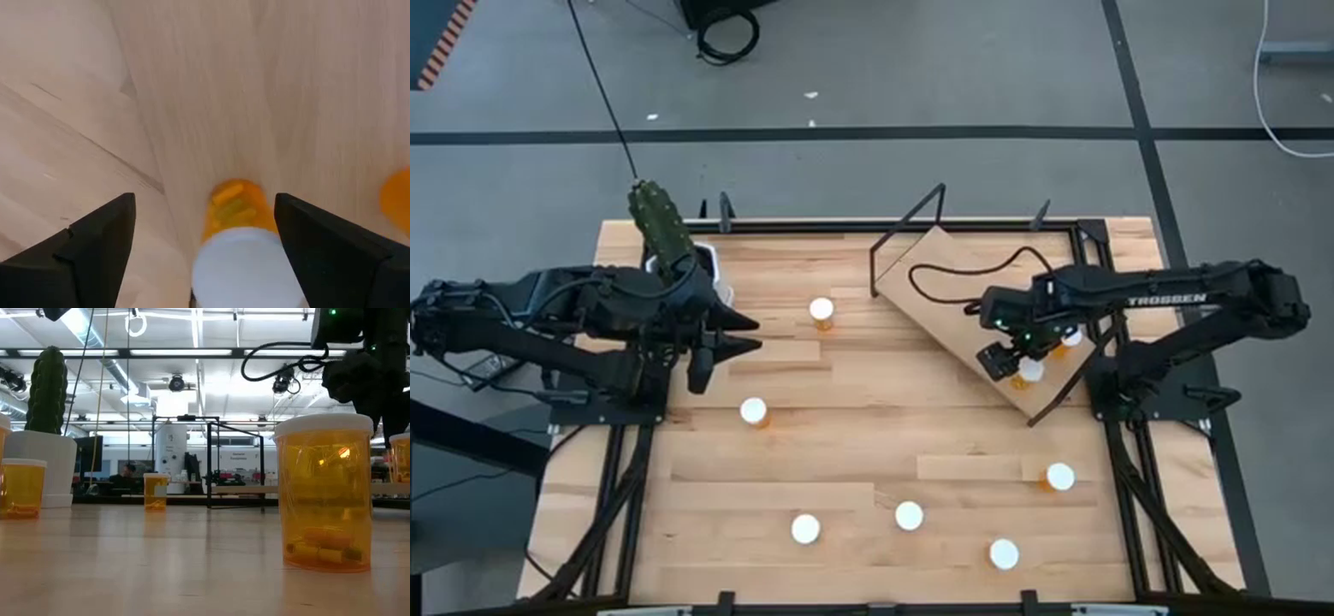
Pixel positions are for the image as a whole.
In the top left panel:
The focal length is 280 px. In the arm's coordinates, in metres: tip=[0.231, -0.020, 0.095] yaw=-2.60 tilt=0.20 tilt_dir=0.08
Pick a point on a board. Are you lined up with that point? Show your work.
Board: pixel (321, 77)
Going straight down, the gripper lands at: (216, 161)
Error right in the picture ≈ 0.053 m
Error up in the picture ≈ 0.047 m
Picture right, in the arm's axes = (cos(yaw), sin(yaw)) = (cos(-2.60), sin(-2.60)) = (-0.857, -0.516)
Picture up, in the arm's axes = (-sin(yaw), cos(yaw)) = (0.516, -0.857)
Move = error right * picture right + error up * picture up = 0.053 * (-0.857, -0.516) + 0.047 * (0.516, -0.857) = (-0.021, -0.068) m
Goal = tip + move = (0.231, -0.020) + (-0.021, -0.068) = (0.210, -0.088) m
Distance to move = sqrt((-0.021)^2 + (-0.068)^2) = 0.071 m
Lined up (within 0.02 m)? 0.071 >= 0.02, so no
